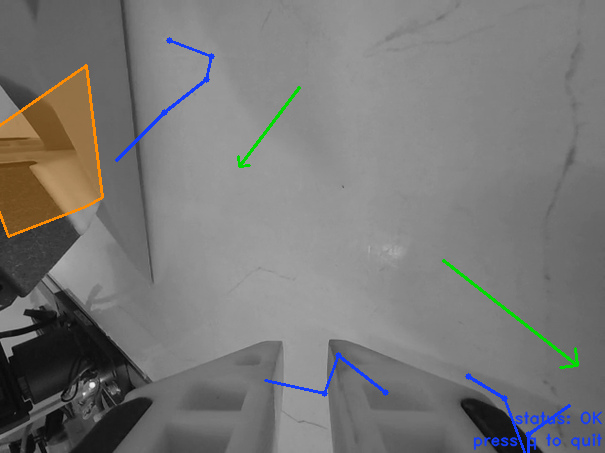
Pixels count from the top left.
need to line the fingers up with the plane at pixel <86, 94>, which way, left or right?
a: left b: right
a
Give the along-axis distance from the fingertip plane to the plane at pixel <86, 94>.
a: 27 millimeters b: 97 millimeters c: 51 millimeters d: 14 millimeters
b
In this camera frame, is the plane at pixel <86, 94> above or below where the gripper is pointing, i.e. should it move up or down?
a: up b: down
a
